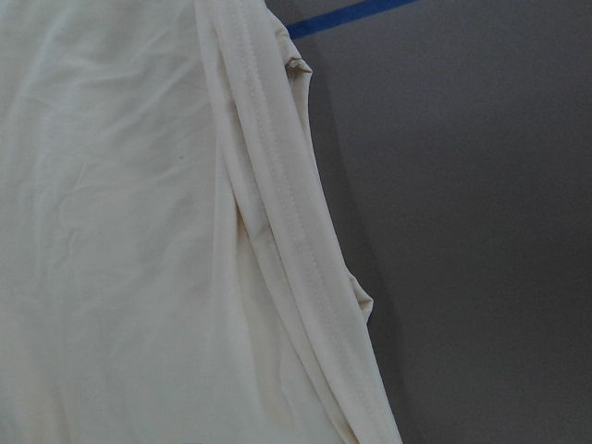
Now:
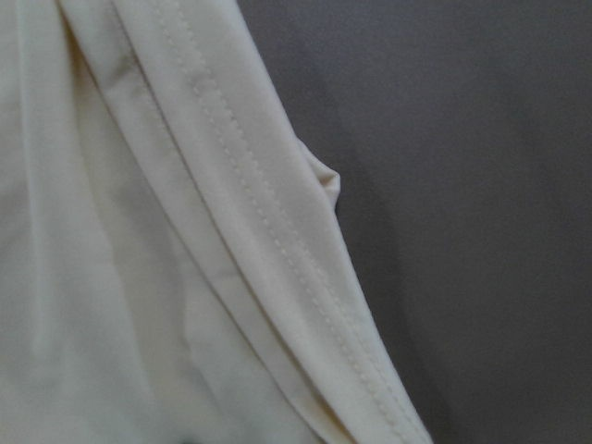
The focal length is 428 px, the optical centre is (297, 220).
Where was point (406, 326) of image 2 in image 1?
[403, 391]
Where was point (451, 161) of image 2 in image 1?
[441, 301]
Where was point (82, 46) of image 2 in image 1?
[244, 219]
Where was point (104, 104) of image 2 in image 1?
[251, 248]
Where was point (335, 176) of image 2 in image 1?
[370, 300]
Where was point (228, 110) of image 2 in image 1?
[314, 262]
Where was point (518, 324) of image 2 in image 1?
[470, 402]
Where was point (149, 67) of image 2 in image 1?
[276, 234]
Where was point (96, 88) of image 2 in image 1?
[247, 238]
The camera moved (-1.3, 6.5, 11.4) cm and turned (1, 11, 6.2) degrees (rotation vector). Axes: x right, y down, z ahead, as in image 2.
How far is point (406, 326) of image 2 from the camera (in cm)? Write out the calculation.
Same point in image 1: (403, 391)
Lens distortion: small
With the camera's turn undone = (403, 391) rotated by (-1, -11, -6.2) degrees = (337, 386)
Disparity in x = 337 - 406 = -69 px
Pixels from centre = 337 - 297 = 40 px
Depth = (focal length * move right - pixels from centre * move ahead) / disparity = (428 * (-1.3) - 40 * 11.4) / (-69) = (-556.4 - 456) / (-69) = -1012.4 / (-69) = 14.7 cm
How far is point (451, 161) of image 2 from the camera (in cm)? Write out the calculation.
Same point in image 1: (441, 301)
Lens distortion: small
With the camera's turn undone = (441, 301) rotated by (-1, -11, -6.2) degrees = (362, 294)
Disparity in y = 294 - 161 = 133 px
Pixels from centre = 294 - 220 = 74 px
Depth = (focal length * move down - pixels from centre * move ahead) / disparity = (428 * 6.5 - 74 * 11.4) / 133 = (2782 - 843.6) / 133 = 1938.4 / 133 = 14.6 cm
